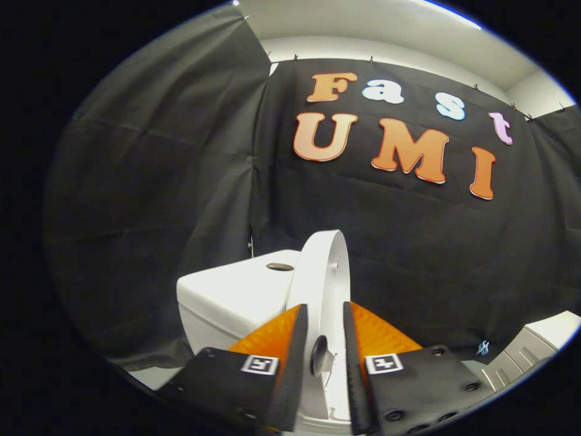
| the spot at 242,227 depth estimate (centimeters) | 111.0 |
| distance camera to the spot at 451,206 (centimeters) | 75.5 |
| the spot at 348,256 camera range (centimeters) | 96.4 |
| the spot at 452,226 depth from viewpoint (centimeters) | 74.7 |
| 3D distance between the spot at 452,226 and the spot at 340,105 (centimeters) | 102.9 |
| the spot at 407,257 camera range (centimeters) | 83.6 |
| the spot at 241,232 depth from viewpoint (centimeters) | 110.0 |
